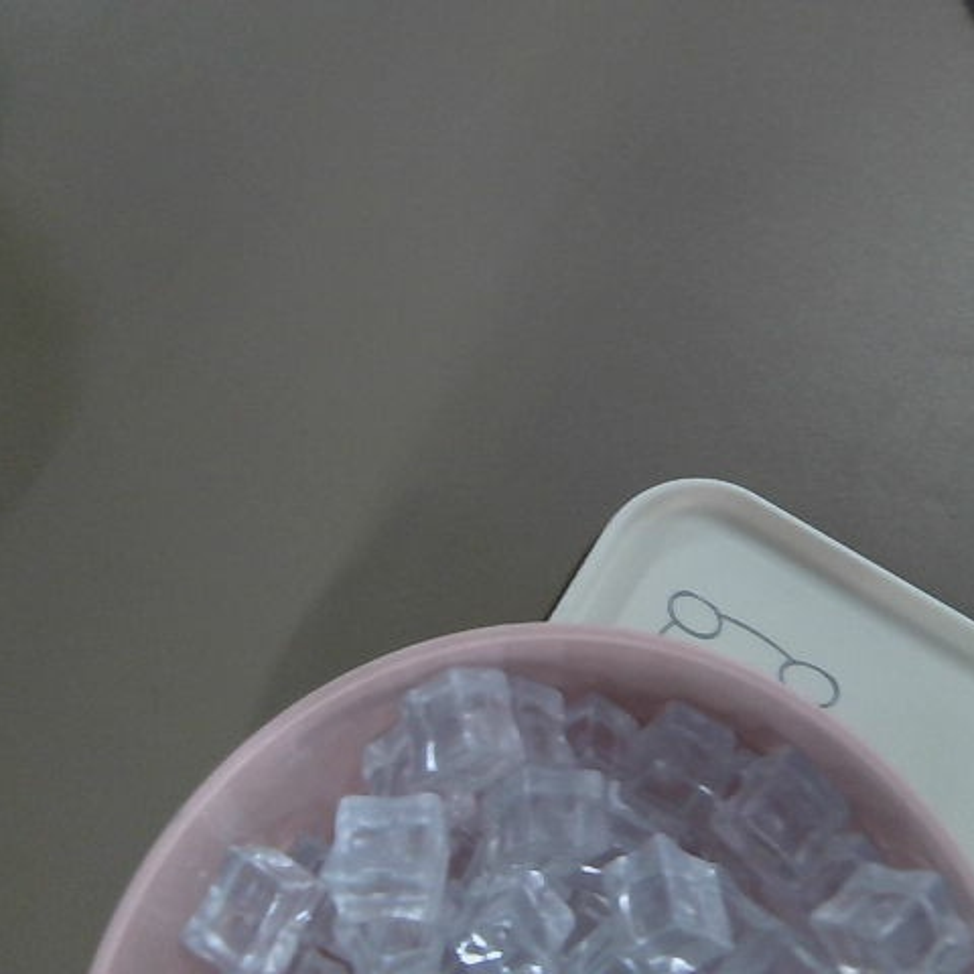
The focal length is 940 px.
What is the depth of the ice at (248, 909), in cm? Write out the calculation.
Actual size: about 2.5 cm
Opposite edges: (212, 889), (303, 941)
Size in pixels = sqrt((303 - 212)^2 + (941 - 889)^2) = 105 px
Depth = focal length * actual size / size in pixels = 940 * 2.5 / 105 = 22.4 cm
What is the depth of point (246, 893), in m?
0.218
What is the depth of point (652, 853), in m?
0.223
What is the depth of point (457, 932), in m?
0.215
